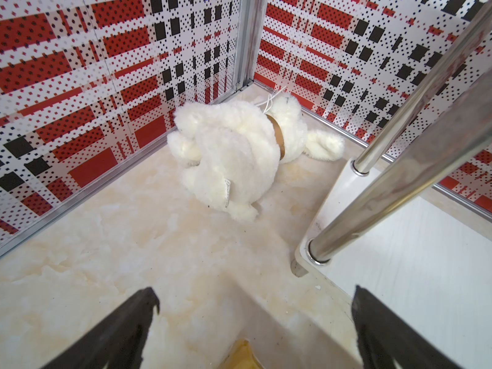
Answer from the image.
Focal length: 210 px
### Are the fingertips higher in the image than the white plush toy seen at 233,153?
No.

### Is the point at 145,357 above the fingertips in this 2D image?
No.

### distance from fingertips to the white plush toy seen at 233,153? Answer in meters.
0.168 meters.

